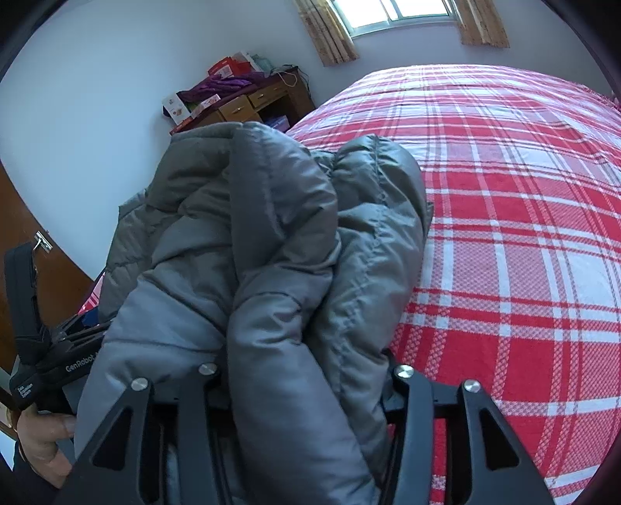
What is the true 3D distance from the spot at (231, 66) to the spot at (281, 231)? 87.7 inches
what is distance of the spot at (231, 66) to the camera 56.4 inches
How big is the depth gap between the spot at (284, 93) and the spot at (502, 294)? 57.3 inches
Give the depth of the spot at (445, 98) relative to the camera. 12.8 inches
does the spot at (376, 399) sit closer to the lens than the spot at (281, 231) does Yes
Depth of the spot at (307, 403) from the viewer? 2.6 inches
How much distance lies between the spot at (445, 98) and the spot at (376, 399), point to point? 20.6 inches
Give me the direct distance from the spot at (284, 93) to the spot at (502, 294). 80.0 inches
